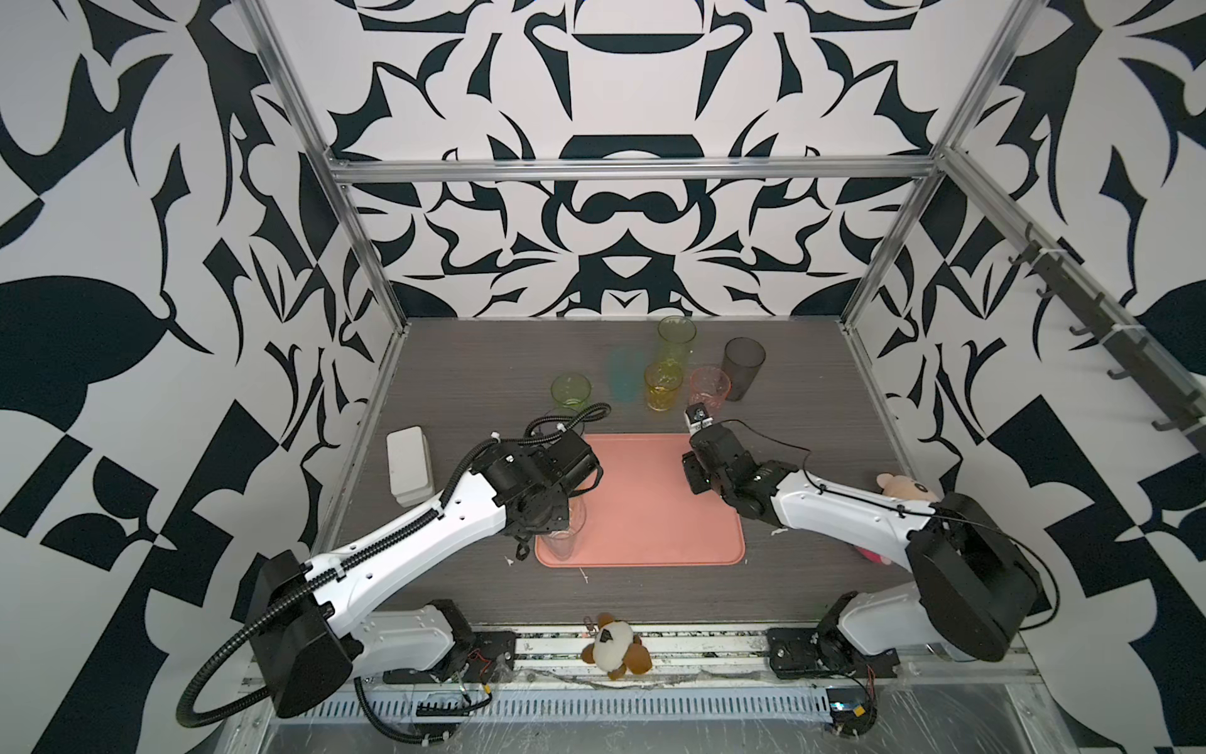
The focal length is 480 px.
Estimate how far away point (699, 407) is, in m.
0.80
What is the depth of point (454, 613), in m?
0.68
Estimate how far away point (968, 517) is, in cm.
46.3
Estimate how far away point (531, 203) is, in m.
1.03
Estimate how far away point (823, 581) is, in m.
0.83
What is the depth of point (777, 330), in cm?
128.4
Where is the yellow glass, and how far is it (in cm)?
(667, 376), 105.2 cm
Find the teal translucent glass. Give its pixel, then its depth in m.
(626, 362), 1.050 m
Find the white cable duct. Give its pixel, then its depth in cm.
(756, 701), 72.2 cm
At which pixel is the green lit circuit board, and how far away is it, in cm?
(850, 708), 72.3 cm
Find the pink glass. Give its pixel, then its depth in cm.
(711, 384), 105.0 cm
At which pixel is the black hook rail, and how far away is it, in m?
(1135, 360), 0.565 m
